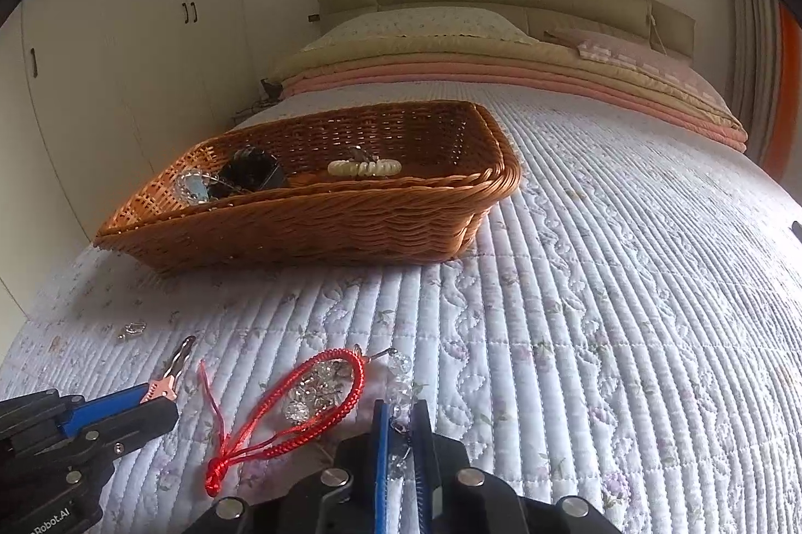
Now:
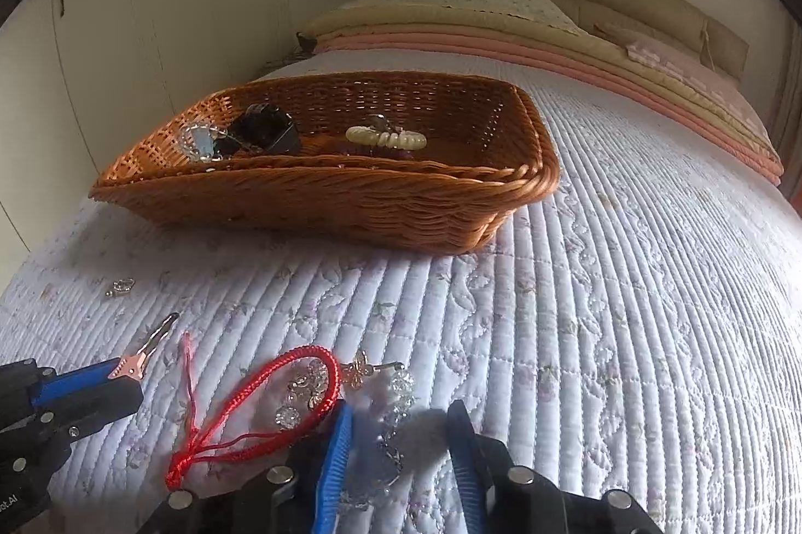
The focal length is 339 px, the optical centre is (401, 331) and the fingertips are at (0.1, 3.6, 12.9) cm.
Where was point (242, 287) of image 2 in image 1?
[251, 315]
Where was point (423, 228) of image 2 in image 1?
[408, 240]
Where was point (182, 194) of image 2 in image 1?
[186, 235]
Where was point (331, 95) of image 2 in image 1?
[308, 135]
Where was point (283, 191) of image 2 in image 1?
[280, 221]
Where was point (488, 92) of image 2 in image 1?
[451, 113]
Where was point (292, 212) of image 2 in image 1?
[289, 242]
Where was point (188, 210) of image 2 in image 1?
[188, 253]
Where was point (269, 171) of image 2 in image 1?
[267, 204]
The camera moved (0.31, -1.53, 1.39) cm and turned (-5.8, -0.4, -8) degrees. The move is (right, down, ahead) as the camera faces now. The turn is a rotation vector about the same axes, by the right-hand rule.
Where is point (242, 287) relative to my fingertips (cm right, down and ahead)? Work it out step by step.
Same point in image 1: (251, 315)
Lens distortion: small
With the camera's turn undone = (251, 315) rotated by (5.8, 0.4, 8) degrees = (258, 260)
Parallax in y = 260 - 287 = -27 px
Pixels from centre = 260 - 331 = -71 px
Depth = (focal length * move down - pixels from centre * move ahead) / parallax = (339 * (-1.53) - (-71) * 1.39) / (-27) = (-518.67 - (-98.69)) / (-27) = -419.98 / (-27) = 15.6 cm
Right of the camera ≈ -8.0 cm
Down from the camera ≈ -2.2 cm
Offset = (right, down, depth) - fingertips = (-8.0, -2.2, 15.6) - (0.1, 3.6, 12.9) = (-8.1, -5.8, 2.7) cm
Between the fingers? no
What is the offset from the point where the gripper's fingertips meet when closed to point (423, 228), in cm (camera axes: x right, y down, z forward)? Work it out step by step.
Same point in image 1: (408, 240)
Lens distortion: small
With the camera's turn undone = (408, 240) rotated by (5.8, 0.4, 8) degrees = (426, 204)
Parallax in y = 204 - 228 = -24 px
Pixels from centre = 204 - 331 = -127 px
Depth = (focal length * move down - pixels from centre * move ahead) / parallax = (339 * (-1.53) - (-127) * 1.39) / (-24) = (-518.67 - (-176.53)) / (-24) = -342.14 / (-24) = 14.3 cm
Right of the camera ≈ 1.0 cm
Down from the camera ≈ -4.5 cm
Offset = (right, down, depth) - fingertips = (1.0, -4.5, 14.3) - (0.1, 3.6, 12.9) = (0.9, -8.1, 1.4) cm
Between the fingers? no
